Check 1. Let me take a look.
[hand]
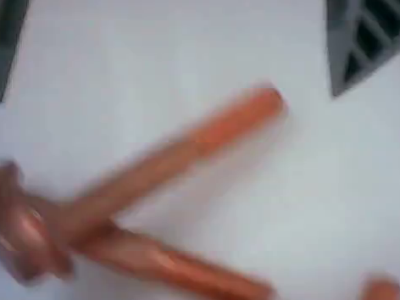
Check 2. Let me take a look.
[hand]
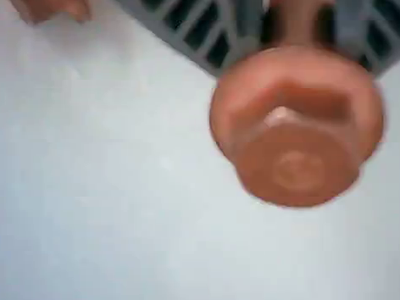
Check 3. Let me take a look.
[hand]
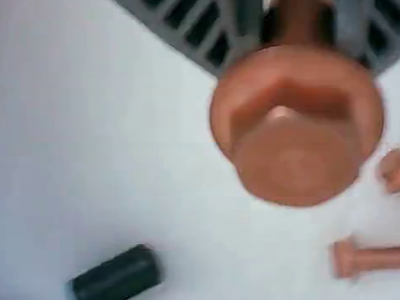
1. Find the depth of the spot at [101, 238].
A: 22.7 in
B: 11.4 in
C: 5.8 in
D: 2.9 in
B
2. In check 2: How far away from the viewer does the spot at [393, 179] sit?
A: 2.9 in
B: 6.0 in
B
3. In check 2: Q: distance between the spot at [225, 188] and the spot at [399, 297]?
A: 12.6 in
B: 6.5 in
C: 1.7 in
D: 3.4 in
D
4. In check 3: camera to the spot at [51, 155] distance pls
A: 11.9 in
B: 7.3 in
A
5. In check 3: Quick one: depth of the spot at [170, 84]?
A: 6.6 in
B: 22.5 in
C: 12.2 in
C
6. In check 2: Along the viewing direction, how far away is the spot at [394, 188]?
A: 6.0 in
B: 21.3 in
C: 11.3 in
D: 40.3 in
A
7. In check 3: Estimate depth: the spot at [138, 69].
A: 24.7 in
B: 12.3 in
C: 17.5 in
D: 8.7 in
B
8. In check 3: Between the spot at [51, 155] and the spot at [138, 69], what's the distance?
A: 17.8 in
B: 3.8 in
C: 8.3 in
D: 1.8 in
B
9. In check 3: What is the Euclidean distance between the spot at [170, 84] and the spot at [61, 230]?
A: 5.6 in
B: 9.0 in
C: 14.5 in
A
